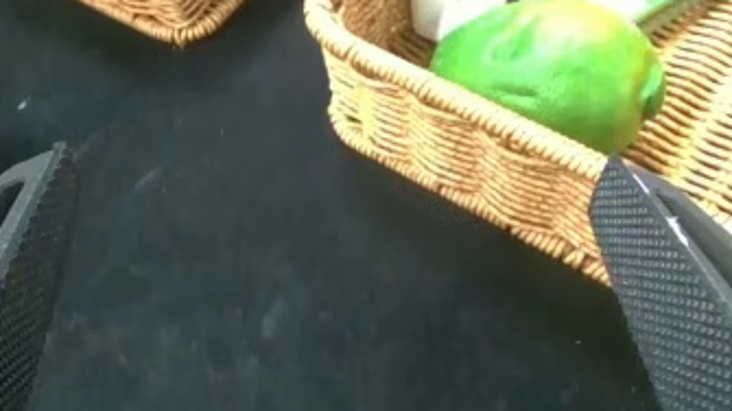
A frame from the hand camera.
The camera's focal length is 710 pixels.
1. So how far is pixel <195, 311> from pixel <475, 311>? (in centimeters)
about 11.0 centimeters
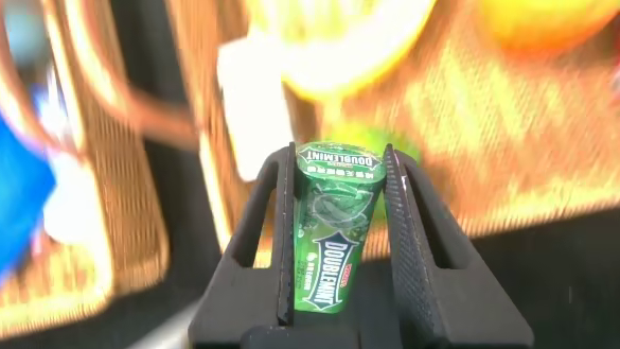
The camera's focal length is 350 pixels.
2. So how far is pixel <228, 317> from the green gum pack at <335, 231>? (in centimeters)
about 5.7 centimeters
